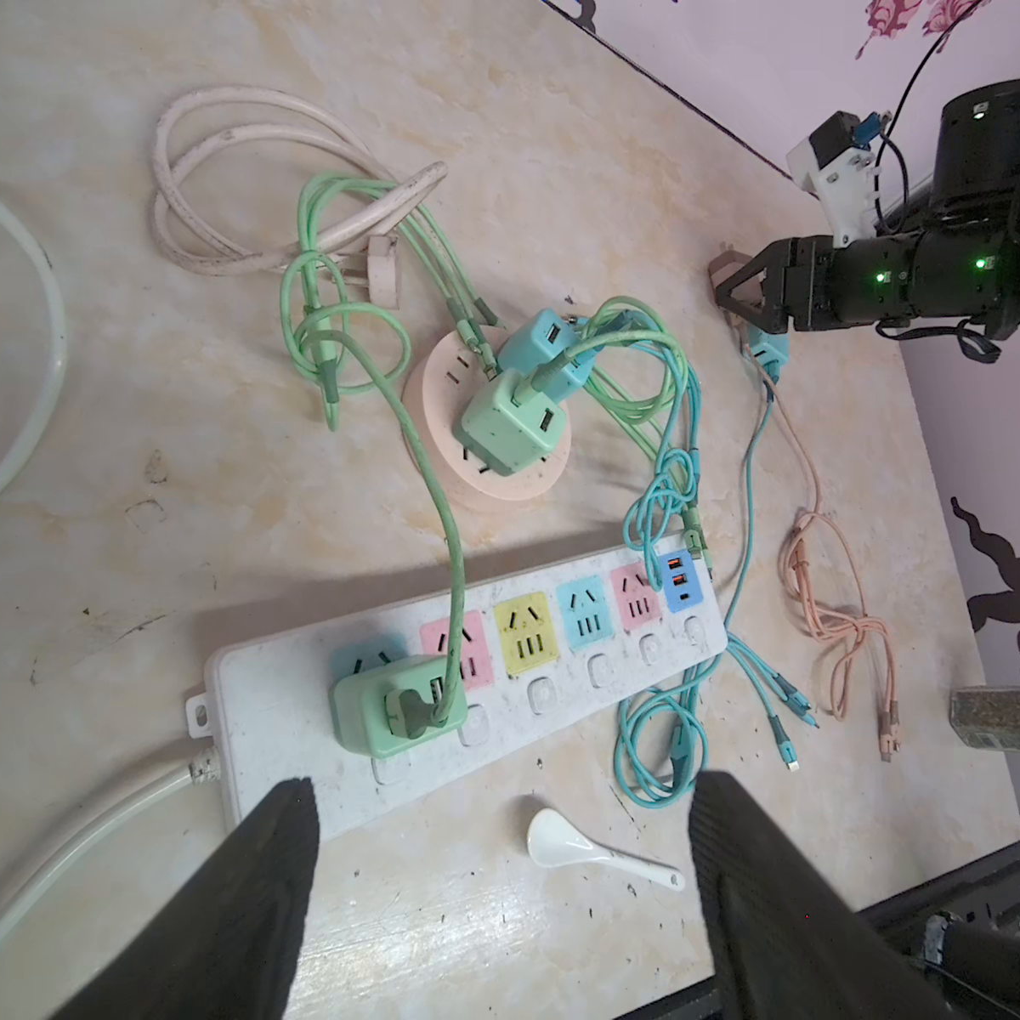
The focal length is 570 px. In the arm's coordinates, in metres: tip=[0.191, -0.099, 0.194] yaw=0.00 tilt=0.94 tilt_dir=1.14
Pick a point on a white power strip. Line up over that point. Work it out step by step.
White power strip: at (602, 635)
Where the gripper would land: (275, 752)
Offset right in the image ≈ 0.164 m
Offset up in the image ≈ 0.053 m
Image right, in the arm's axes = (cos(yaw), sin(yaw)) = (cos(0.00), sin(0.00)) = (1.000, 0.000)
Image up, in the arm's axes = (-sin(yaw), cos(yaw)) = (0.000, 1.000)
Move = offset right · image right + offset up · image up = 0.164 · (1.000, 0.000) + 0.053 · (0.000, 1.000) = (0.164, 0.053) m
Target = tip + move = (0.191, -0.099) + (0.164, 0.053) = (0.355, -0.046) m
Distance to move = √(0.164² + 0.053²) = 0.172 m
Already lined up (within 0.02 m)? 0.172 ≥ 0.02, so no
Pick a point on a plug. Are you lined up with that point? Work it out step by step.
Plug: at (511, 427)
Where the gripper would land: (275, 752)
Offset right in the image ≈ 0.078 m
Offset up in the image ≈ 0.135 m
Image right, in the arm's axes = (cos(yaw), sin(yaw)) = (cos(0.00), sin(0.00)) = (1.000, 0.000)
Image up, in the arm's axes = (-sin(yaw), cos(yaw)) = (0.000, 1.000)
Move = offset right · image right + offset up · image up = 0.078 · (1.000, 0.000) + 0.135 · (0.000, 1.000) = (0.078, 0.135) m
Target = tip + move = (0.191, -0.099) + (0.078, 0.135) = (0.269, 0.036) m
Distance to move = √(0.078² + 0.135²) = 0.156 m
Lined up (within 0.02 m)? 0.156 ≥ 0.02, so no
